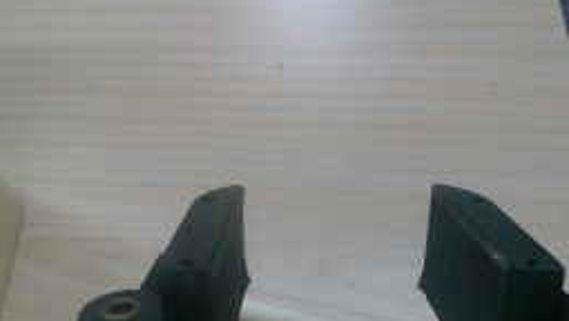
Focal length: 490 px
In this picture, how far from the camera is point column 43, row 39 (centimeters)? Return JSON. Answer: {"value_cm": 30.9}
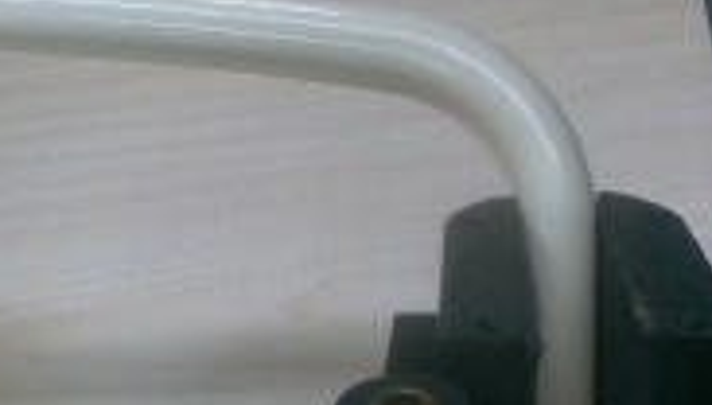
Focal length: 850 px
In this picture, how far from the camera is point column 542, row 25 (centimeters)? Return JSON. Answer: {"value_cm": 24.8}
